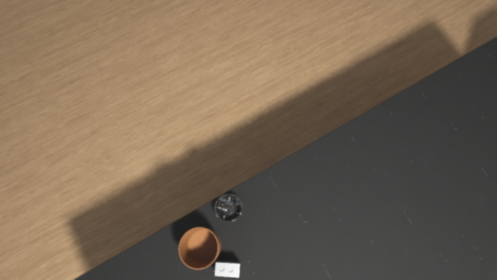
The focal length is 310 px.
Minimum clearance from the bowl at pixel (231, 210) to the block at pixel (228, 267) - 11.3 cm
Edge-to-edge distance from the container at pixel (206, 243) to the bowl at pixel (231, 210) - 4.0 cm
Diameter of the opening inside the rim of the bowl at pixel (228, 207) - 7.9 cm
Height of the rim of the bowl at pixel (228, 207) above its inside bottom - 3.1 cm
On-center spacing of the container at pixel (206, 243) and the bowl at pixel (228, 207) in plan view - 13.6 cm
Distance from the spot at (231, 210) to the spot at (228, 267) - 17.3 cm
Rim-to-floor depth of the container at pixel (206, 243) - 11.2 cm
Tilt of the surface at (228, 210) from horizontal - 1°
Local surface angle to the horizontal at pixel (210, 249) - 0°
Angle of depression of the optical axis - 74°
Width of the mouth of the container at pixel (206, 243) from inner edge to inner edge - 10.5 cm
